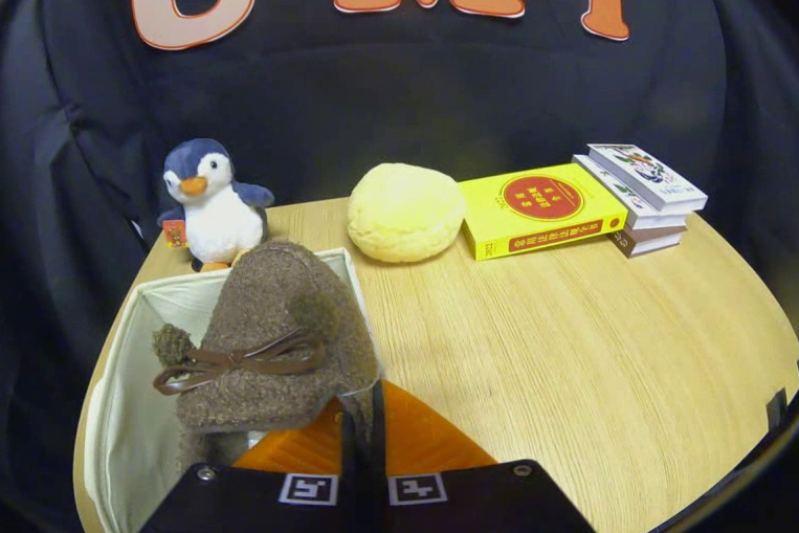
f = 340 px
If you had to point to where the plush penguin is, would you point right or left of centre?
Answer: Left.
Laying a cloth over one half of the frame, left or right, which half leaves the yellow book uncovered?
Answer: Left.
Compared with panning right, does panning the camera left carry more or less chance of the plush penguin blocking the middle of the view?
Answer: More.
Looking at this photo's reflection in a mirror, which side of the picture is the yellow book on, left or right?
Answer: Left.
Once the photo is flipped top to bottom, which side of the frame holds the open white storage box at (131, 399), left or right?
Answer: Left.
